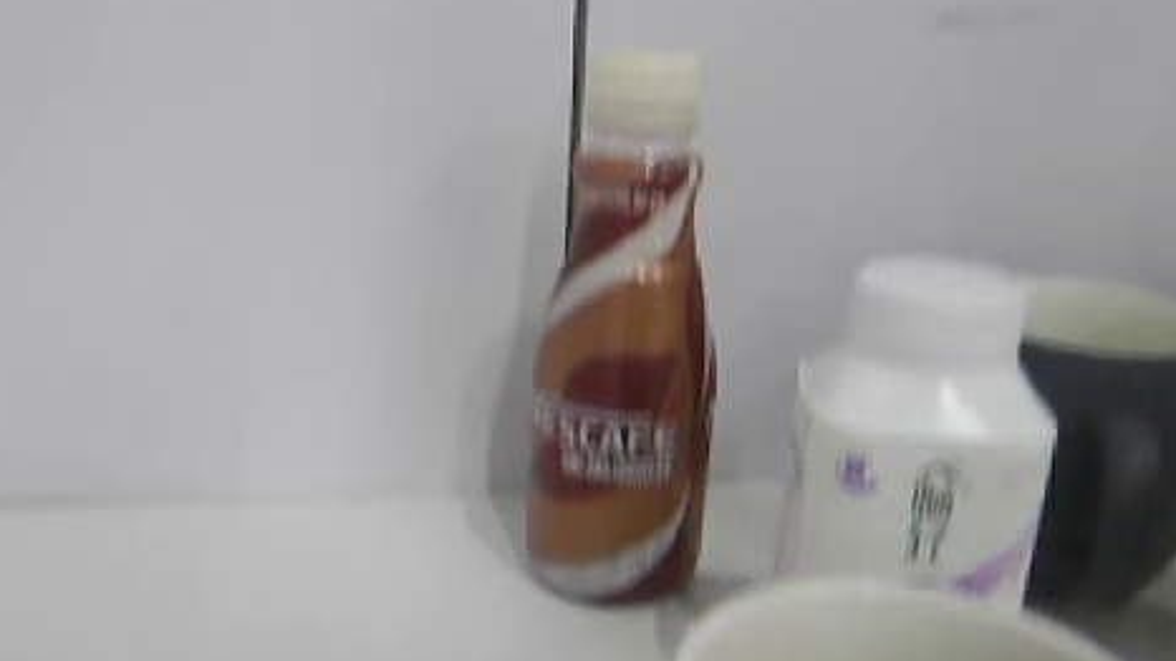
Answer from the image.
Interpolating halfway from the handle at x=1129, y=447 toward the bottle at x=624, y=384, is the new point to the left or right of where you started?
Left
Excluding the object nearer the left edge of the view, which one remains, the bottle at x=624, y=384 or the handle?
The handle
